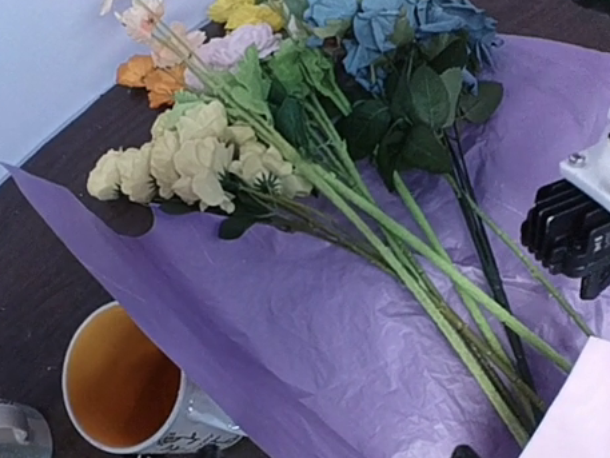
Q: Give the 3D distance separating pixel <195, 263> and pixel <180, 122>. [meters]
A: Approximately 0.119m
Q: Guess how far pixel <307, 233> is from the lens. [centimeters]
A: Approximately 35.0cm
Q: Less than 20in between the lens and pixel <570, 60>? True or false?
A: True
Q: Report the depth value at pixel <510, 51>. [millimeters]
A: Approximately 397mm
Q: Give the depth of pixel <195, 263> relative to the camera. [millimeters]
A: Approximately 376mm
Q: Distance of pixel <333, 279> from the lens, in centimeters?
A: Approximately 33.5cm
